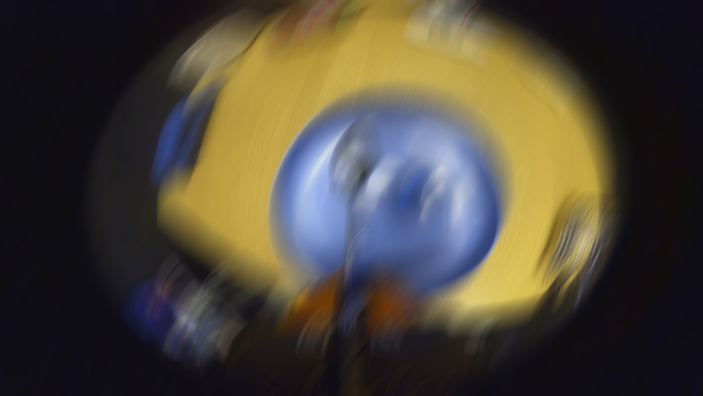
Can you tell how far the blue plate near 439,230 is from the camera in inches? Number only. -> 6.0
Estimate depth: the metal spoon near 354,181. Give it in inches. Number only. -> 6.2
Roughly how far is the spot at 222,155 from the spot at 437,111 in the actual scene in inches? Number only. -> 11.1
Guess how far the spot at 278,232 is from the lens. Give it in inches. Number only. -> 5.8
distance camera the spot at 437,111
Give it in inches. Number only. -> 4.9
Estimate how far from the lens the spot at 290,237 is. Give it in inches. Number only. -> 6.1
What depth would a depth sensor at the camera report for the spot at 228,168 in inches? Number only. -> 8.0
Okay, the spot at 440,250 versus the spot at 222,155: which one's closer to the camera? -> spot at 440,250
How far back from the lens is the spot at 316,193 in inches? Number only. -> 6.6
